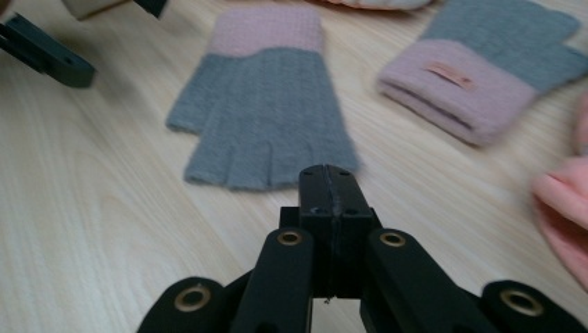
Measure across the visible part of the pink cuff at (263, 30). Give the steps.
True size ≈ 8.7 cm
Opposite edges: (213, 33), (319, 27)
Size in pixels = √((319 - 213)² + (33 - 27)²) = 106 px
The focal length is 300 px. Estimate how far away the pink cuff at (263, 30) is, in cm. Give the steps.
Depth = focal length × true size / size in pixels = 300 × 8.7 / 106 = 24.6 cm
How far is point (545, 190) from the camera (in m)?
0.130
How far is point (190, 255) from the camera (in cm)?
14.7
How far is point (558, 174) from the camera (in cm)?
13.3
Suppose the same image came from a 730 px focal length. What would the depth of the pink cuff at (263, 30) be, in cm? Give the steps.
Depth = focal length × true size / size in pixels = 730 × 8.7 / 106 = 59.9 cm
